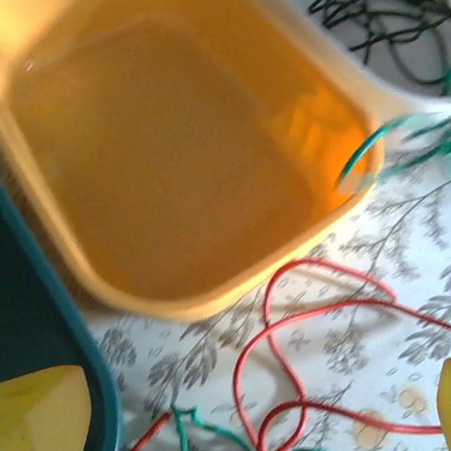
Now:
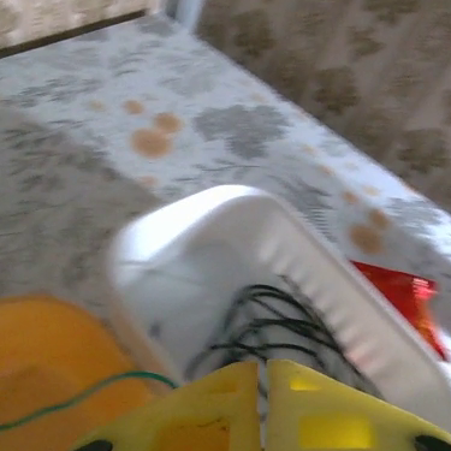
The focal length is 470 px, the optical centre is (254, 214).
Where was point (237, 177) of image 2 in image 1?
out of view
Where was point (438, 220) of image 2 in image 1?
out of view
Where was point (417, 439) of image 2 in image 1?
on the gripper
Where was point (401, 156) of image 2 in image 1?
out of view
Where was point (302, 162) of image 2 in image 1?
out of view
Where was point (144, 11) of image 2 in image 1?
out of view
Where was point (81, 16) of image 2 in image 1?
out of view
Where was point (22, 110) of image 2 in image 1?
out of view
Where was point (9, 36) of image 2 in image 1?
out of view
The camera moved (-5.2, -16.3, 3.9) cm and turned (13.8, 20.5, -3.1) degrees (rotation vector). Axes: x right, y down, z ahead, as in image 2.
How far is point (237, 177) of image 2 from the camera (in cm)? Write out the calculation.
In image 1: out of view, so can't triangulate
Estimated depth ≈ 47.6 cm
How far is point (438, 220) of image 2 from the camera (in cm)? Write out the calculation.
In image 1: out of view, so can't triangulate
Estimated depth ≈ 55.1 cm
